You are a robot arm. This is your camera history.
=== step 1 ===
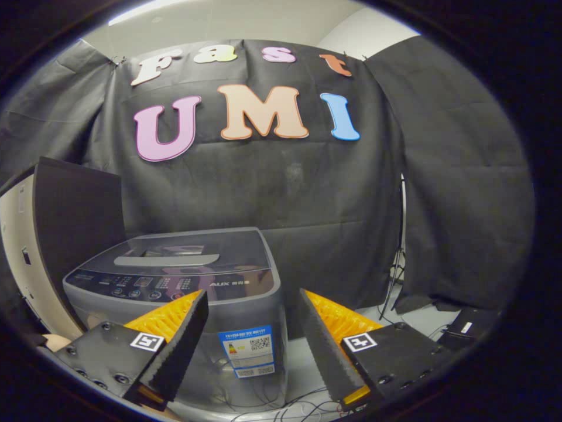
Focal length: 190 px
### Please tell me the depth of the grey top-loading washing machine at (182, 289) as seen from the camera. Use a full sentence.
The camera's distance to the grey top-loading washing machine at (182, 289) comes out to 18.2 cm.

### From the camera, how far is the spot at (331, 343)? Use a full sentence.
The photo places the spot at (331, 343) at a depth of 6.9 cm.

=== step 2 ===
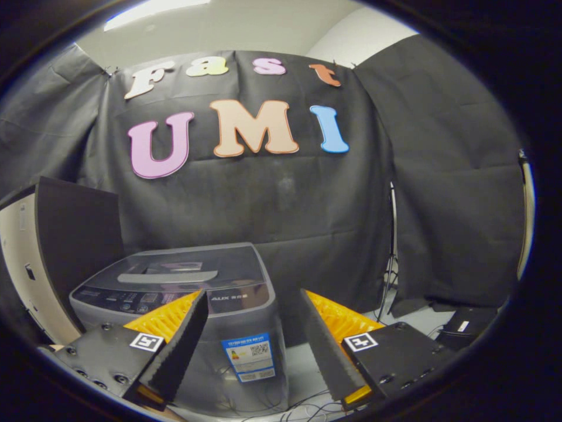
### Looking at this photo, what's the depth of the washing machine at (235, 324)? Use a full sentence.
In this image, the depth of the washing machine at (235, 324) is roughly 17.6 cm.

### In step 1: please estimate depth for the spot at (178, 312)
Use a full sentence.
Looking through the camera, the spot at (178, 312) is about 9.4 cm away.

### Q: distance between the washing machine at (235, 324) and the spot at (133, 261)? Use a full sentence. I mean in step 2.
distance from the washing machine at (235, 324) to the spot at (133, 261) is roughly 36.7 cm

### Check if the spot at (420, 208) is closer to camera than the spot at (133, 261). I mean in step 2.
nope

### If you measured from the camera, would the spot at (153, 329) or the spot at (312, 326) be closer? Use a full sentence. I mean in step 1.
When the spot at (153, 329) and the spot at (312, 326) are compared by distance to the camera, the closer is the spot at (153, 329).

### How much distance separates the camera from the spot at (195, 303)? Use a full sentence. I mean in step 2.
The distance from the camera to the spot at (195, 303) is 11.1 cm.

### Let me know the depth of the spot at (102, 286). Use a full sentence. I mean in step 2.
The spot at (102, 286) appears at a camera distance of 19.6 cm.

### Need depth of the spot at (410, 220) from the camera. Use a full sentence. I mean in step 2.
The spot at (410, 220) appears at a camera distance of 84.5 cm.

